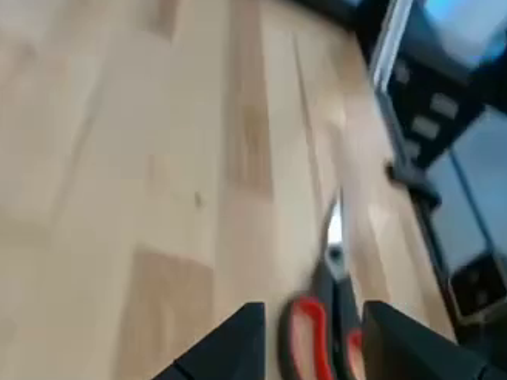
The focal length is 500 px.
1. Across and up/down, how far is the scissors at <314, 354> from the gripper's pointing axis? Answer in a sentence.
To line the gripper up with the scissors at <314, 354> in its own frame, it should move 0.5 in to the right and 3.9 in down.
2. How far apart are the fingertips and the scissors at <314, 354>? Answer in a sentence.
The Euclidean distance from the gripper fingertips to the scissors at <314, 354> is 6.9 in.
